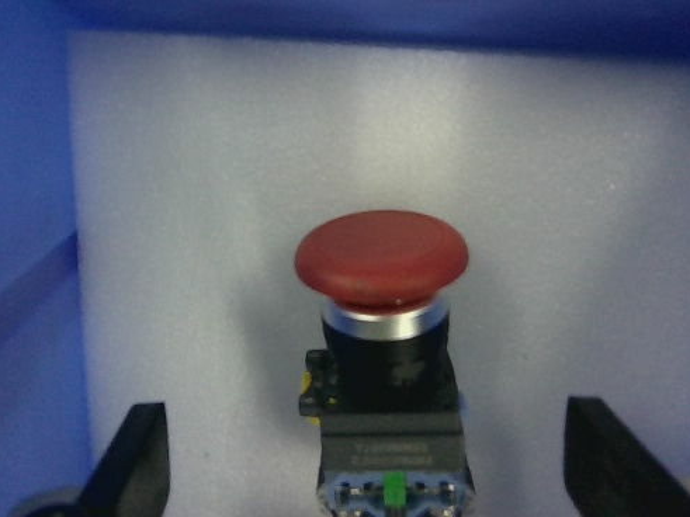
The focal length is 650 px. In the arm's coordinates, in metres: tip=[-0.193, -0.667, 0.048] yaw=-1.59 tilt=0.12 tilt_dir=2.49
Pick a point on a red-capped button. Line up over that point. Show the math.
Red-capped button: pixel (382, 262)
Spot straight below the gripper: (362, 415)
Gap right in the image ~ 0.005 m
Gap up in the image ~ 0.042 m
Image right, in the arm's axes = (cos(yaw), sin(yaw)) = (cos(-1.59), sin(-1.59)) = (-0.019, -1.000)
Image up, in the arm's axes = (-sin(yaw), cos(yaw)) = (1.000, -0.019)
Move = gap right * image right + gap up * image up = 0.005 * (-0.019, -1.000) + 0.042 * (1.000, -0.019) = (0.042, -0.006) m
New position = tip + move = (-0.193, -0.667) + (0.042, -0.006) = (-0.151, -0.673) m
Length of the move = sqrt(0.042**2 + (-0.006)**2) = 0.042 m
Lined up before the move (within 0.02 m)? 0.042 >= 0.02, so no
